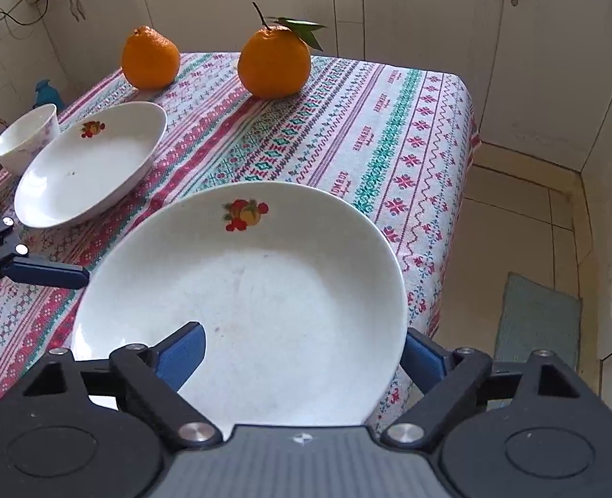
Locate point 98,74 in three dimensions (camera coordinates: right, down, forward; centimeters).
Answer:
(-105.4, -88.8, 141.8)

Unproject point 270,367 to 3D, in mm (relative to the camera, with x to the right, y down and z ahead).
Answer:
(-17, 56, 161)

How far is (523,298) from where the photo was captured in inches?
30.47

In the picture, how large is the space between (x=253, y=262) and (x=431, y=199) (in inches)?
5.78

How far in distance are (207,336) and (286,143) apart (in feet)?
0.658

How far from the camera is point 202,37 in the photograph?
1085 mm

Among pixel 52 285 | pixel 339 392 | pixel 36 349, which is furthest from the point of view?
pixel 36 349

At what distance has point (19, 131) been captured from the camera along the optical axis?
0.349 m

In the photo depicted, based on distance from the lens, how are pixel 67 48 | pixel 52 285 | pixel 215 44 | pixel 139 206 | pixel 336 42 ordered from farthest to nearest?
pixel 67 48 > pixel 215 44 > pixel 336 42 > pixel 139 206 > pixel 52 285

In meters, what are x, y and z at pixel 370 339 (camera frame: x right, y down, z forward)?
(0.027, 0.038, 0.144)

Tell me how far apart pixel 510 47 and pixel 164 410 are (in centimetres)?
104.8

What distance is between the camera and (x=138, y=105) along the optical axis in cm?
33.8

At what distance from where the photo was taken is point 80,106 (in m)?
0.443

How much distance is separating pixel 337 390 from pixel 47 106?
48.6cm

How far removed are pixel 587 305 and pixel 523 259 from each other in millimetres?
228

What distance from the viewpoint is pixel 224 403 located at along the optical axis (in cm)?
15.1

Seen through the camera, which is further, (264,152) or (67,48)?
(67,48)

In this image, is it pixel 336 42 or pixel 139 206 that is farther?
pixel 336 42

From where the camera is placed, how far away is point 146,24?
109.9 cm

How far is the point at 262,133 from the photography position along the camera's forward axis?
0.330 meters

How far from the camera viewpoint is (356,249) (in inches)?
7.06

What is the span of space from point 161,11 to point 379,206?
1305 millimetres

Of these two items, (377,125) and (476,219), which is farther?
(476,219)
